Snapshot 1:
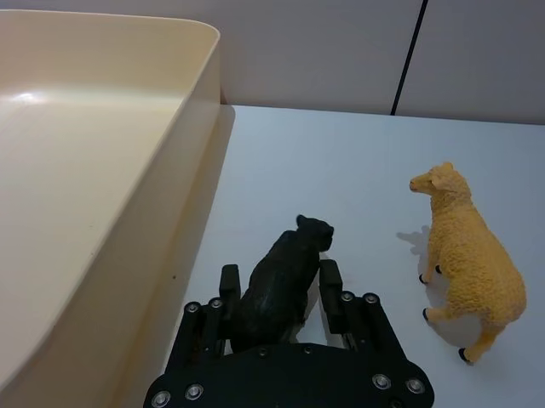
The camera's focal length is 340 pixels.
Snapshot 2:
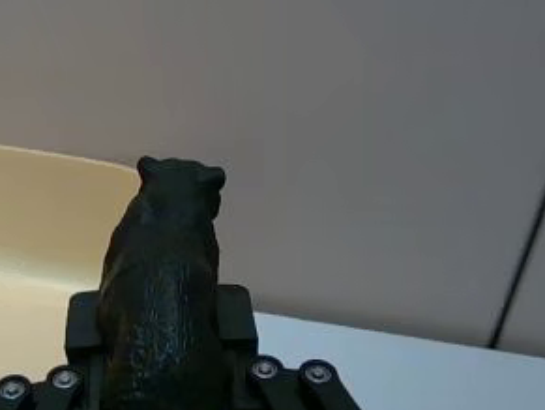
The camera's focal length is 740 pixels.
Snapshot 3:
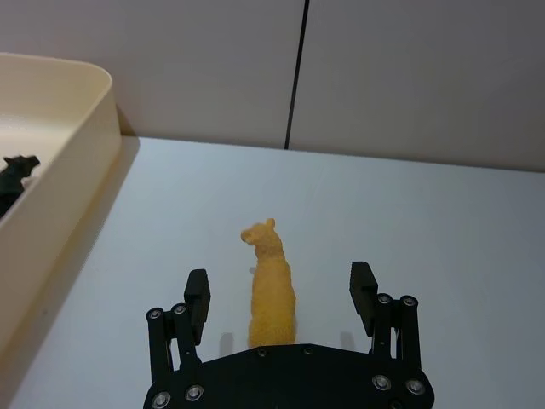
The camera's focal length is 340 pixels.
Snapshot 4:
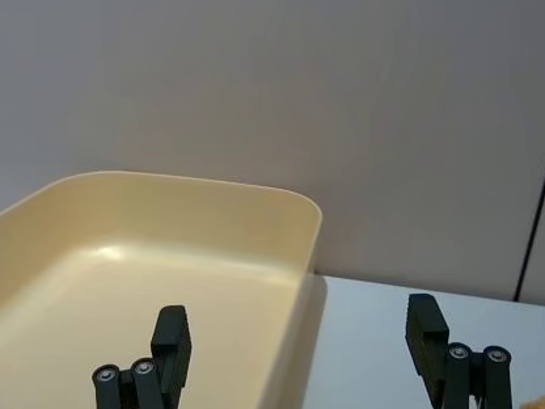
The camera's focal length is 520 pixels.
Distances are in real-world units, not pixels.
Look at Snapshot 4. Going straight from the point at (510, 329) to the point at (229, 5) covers thirty-four centimetres.
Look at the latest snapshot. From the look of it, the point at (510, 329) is forty-one centimetres from the camera.
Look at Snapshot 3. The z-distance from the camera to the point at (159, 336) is fourteen centimetres.
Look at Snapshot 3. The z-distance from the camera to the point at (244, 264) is twenty-eight centimetres.
